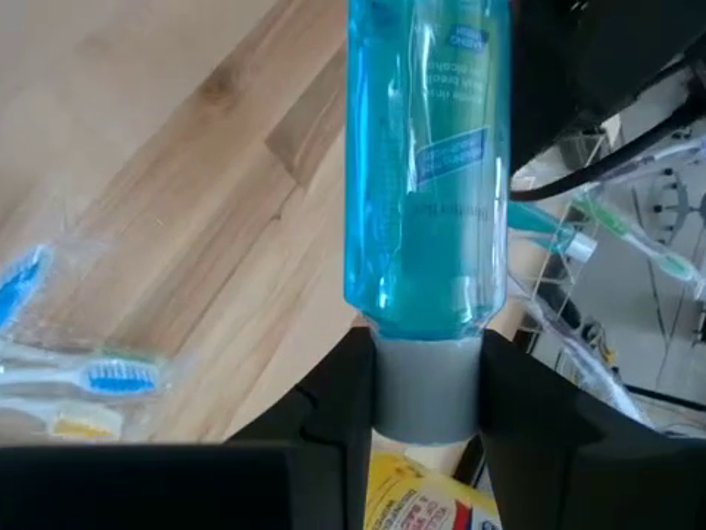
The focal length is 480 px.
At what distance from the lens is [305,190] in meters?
0.292

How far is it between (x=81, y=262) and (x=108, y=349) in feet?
0.137

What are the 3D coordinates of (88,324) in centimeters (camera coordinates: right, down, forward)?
(-11.7, 2.6, 21.7)

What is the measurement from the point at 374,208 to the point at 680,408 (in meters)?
4.489

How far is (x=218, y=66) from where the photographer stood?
0.244m

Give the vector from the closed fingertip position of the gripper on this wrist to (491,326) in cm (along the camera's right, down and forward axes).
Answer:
(12.5, 4.3, 36.9)

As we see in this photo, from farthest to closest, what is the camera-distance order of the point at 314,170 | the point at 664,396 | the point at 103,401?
the point at 664,396
the point at 314,170
the point at 103,401

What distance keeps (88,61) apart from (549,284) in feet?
1.579

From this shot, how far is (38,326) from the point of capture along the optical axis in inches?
7.99

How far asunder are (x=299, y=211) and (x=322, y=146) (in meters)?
0.044

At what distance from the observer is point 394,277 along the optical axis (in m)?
0.089

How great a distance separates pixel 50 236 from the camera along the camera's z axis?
20.3 cm

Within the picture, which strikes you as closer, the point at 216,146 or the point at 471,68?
the point at 471,68

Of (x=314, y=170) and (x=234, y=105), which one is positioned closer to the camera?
(x=234, y=105)

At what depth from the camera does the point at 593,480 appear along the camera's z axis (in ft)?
0.170

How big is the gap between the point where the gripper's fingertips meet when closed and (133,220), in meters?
0.170

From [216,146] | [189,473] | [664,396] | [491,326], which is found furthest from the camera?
[664,396]

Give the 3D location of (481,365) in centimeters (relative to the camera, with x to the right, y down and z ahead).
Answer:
(2.5, 1.9, 8.9)

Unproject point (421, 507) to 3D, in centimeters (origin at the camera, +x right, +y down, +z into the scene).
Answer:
(4.3, 15.0, 29.3)

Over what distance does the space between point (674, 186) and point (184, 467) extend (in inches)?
205.78

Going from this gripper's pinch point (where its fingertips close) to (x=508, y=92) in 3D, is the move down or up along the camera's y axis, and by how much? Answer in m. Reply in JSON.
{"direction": "up", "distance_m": 0.054}

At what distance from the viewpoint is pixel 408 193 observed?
0.088m

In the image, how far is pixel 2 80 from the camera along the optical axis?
186mm

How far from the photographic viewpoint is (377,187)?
9.0 cm

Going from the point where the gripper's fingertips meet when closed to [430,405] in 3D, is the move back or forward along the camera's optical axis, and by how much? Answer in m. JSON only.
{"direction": "back", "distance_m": 0.019}

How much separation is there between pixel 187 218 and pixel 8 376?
99 millimetres

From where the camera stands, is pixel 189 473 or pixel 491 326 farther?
pixel 491 326
